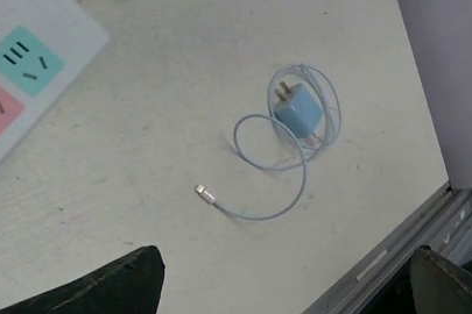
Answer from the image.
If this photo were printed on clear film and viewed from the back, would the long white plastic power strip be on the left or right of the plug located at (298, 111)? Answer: Right.
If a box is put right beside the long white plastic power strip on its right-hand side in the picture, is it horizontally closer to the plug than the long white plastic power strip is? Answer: Yes.
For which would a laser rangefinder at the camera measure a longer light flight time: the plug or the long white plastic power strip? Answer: The plug.
